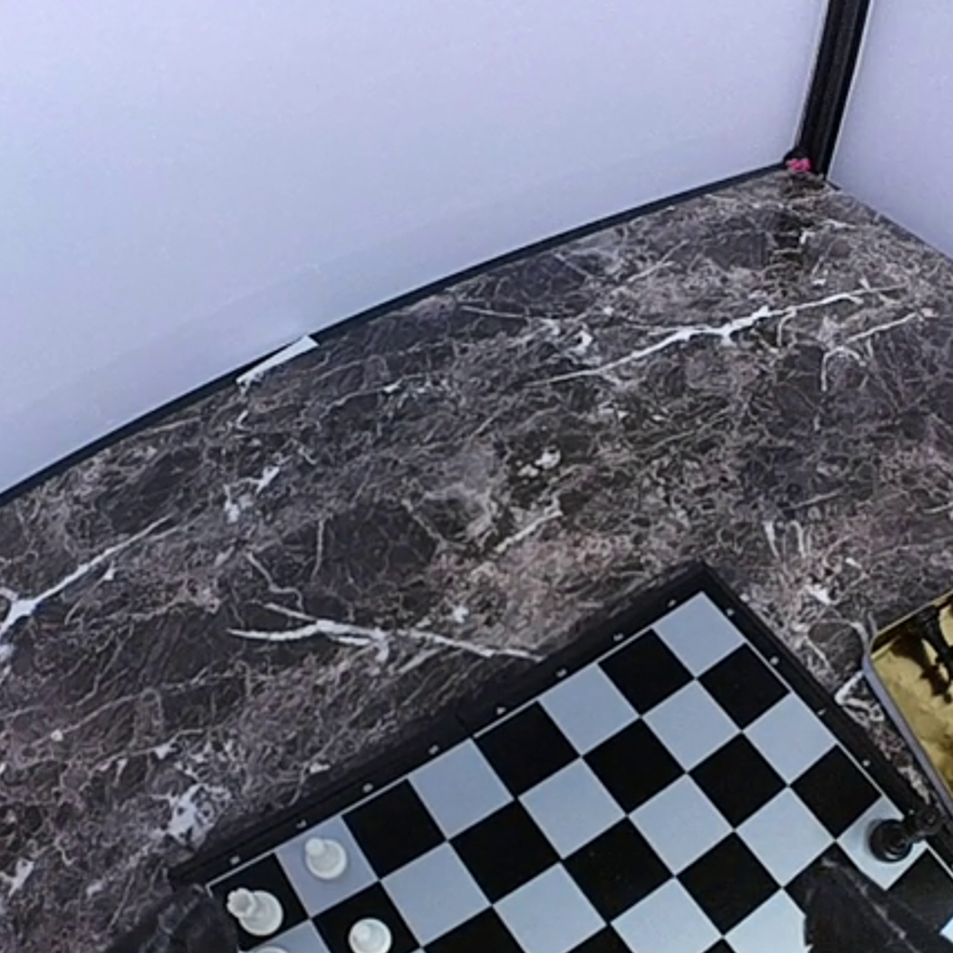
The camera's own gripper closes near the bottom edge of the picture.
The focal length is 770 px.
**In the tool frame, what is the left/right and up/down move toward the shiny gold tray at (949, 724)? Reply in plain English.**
It's 213 mm right and 133 mm down.

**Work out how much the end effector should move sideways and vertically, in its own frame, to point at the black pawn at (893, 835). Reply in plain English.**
It's 157 mm right and 140 mm down in the gripper's frame.

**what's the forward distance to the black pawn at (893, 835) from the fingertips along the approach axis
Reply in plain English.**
134 mm ahead.

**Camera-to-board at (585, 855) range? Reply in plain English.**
Roughly 279 mm from the viewpoint.

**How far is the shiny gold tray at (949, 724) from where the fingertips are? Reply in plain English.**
It measures 317 mm.

